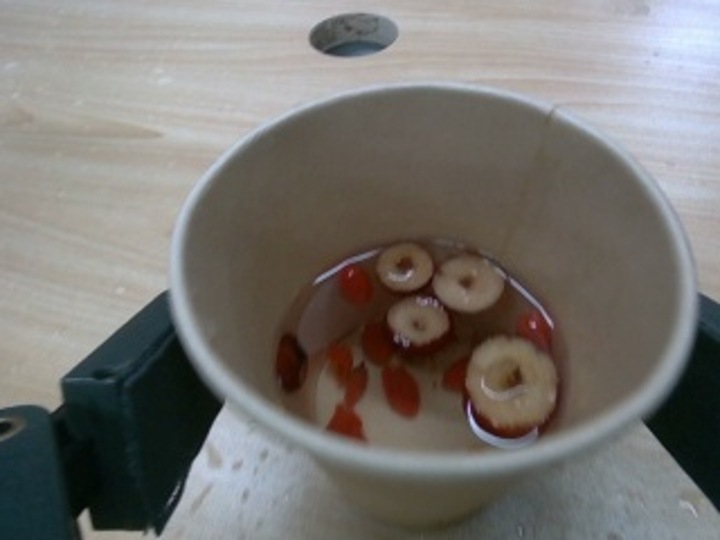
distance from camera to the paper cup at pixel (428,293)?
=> The camera is 12.1 centimeters from the paper cup at pixel (428,293).
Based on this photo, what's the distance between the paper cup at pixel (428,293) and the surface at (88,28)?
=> ~29.7 centimeters
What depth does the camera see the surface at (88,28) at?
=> Close to 30.1 centimeters.
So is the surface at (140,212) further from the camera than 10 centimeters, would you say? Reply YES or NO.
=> YES
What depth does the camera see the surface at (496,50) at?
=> It's roughly 25.3 centimeters from the lens.
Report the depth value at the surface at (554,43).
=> Its depth is about 25.3 centimeters.
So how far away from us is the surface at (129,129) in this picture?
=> It's 23.3 centimeters away.
